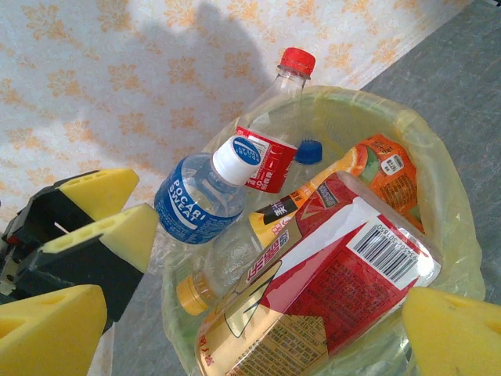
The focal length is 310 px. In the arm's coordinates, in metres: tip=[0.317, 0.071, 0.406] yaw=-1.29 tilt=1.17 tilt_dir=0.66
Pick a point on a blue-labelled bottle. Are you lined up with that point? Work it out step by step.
Blue-labelled bottle: at (196, 200)
Where the gripper would land if lowered vertically: (373, 331)
Error right in the image ≈ -0.093 m
Error up in the image ≈ 0.090 m
Image right, in the arm's axes = (cos(yaw), sin(yaw)) = (cos(-1.29), sin(-1.29)) = (0.277, -0.961)
Image up, in the arm's axes = (-sin(yaw), cos(yaw)) = (0.961, 0.277)
Move = error right · image right + error up · image up = -0.093 · (0.277, -0.961) + 0.090 · (0.961, 0.277) = (0.061, 0.114) m
Goal = tip + move = (0.317, 0.071) + (0.061, 0.114) = (0.378, 0.185) m
Length of the move = √(0.061² + 0.114²) = 0.129 m
Lined up (within 0.02 m)? 0.129 ≥ 0.02, so no
